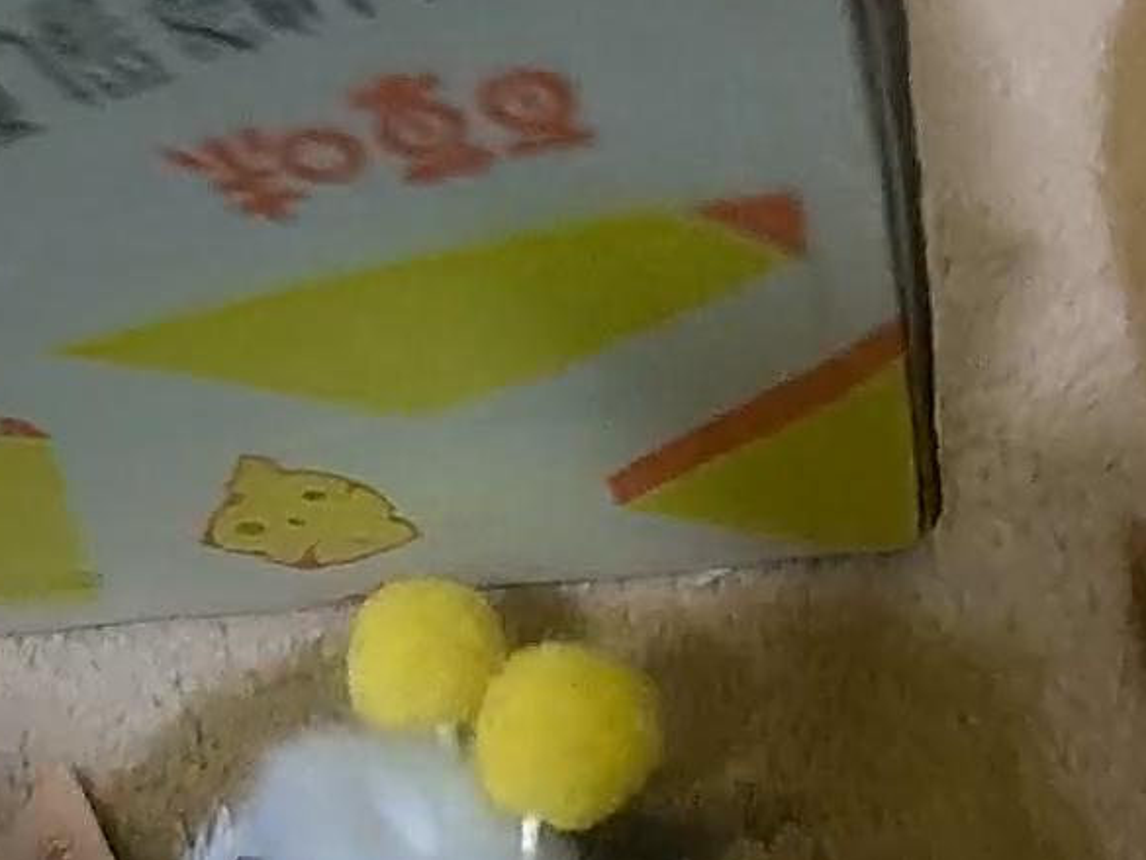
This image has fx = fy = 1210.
Would it be wrong to say the part of the cardboard box near (363, 151) is in the left half of the picture?
no
Which side of centre, right or left, is the only one the part of the cardboard box near (363, 151) is absent from?
right
